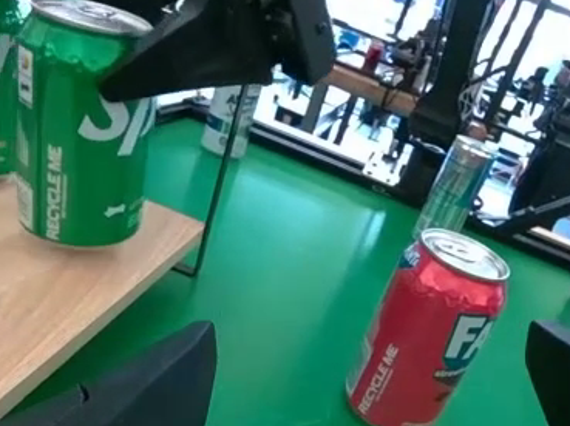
If I put my fingers on the left side of the green Sprite can at pixel [82, 133], from the camera's view, are they between the green Sprite can at pixel [82, 133] and the red can at pixel [447, 292]?
=> no
If the green Sprite can at pixel [82, 133]'s image x-coordinate (increasing rightward) were mistakenly reported using the red can at pixel [447, 292]'s, would the value be too large or too small?
=> too large
